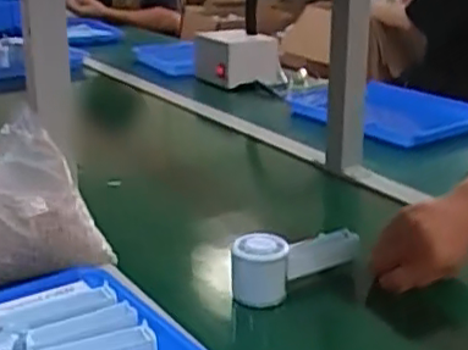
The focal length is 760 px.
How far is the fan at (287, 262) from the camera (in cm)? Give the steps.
Endpoints: (230, 260), (355, 255)
Real span ≈ 13.3 cm
Apparent span = √((355 - 230)² + (260 - 255)²) = 125 px
Distance from the camera = focal length · real span / apparent span = 760 · 13.3 / 125 = 80.9 cm
